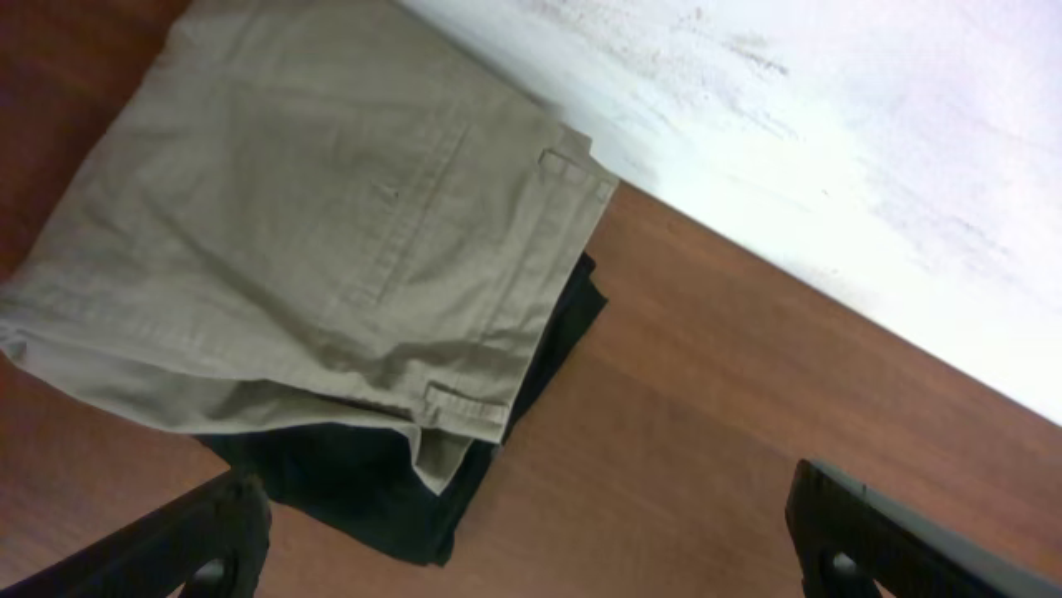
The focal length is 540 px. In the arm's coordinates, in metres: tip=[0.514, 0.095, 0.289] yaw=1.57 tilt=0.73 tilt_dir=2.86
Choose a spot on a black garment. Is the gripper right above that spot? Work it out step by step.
Black garment: pixel (334, 470)
Going straight down, the gripper lands at: (431, 451)
Offset right in the picture ≈ -0.057 m
Offset up in the picture ≈ -0.012 m
Picture right, in the arm's axes = (cos(yaw), sin(yaw)) = (cos(1.57), sin(1.57)) = (0.001, 1.000)
Picture up, in the arm's axes = (-sin(yaw), cos(yaw)) = (-1.000, 0.001)
Move = offset right · picture right + offset up · picture up = -0.057 · (0.001, 1.000) + (-0.012) · (-1.000, 0.001) = (0.012, -0.057) m
Target = tip + move = (0.514, 0.095) + (0.012, -0.057) = (0.526, 0.038) m
Length of the move = √(0.012² + (-0.057)²) = 0.058 m
Lined up (within 0.02 m)? 0.058 ≥ 0.02, so no
